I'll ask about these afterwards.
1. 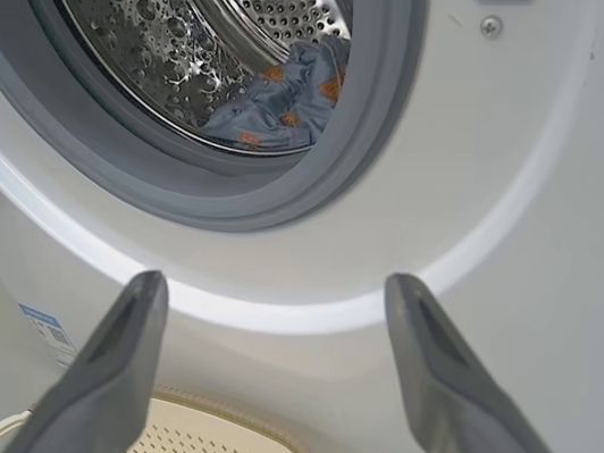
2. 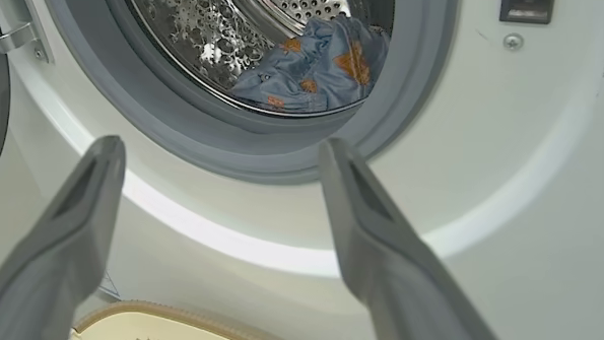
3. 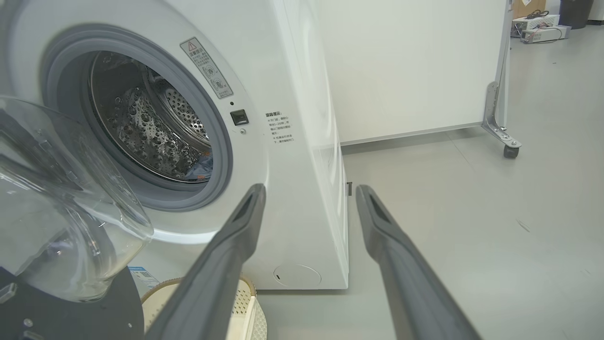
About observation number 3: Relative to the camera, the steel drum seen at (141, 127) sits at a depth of 24.3 inches.
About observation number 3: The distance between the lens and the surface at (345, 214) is 24.9 inches.
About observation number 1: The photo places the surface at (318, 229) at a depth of 12.8 inches.
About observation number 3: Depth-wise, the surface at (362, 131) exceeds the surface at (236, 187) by 19.7 inches.
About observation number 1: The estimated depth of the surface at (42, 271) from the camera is 18.5 inches.
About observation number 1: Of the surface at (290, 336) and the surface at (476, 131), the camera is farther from the surface at (290, 336).
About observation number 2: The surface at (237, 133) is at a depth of 16.2 inches.
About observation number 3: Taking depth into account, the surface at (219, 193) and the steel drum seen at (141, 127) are 15.2 inches apart.
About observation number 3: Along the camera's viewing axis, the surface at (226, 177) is 14.9 inches out.
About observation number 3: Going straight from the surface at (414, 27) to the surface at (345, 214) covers 23.6 inches.
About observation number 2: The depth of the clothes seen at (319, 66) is 18.2 inches.
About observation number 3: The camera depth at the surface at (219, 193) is 15.8 inches.
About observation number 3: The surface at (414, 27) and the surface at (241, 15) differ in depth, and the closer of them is the surface at (241, 15).
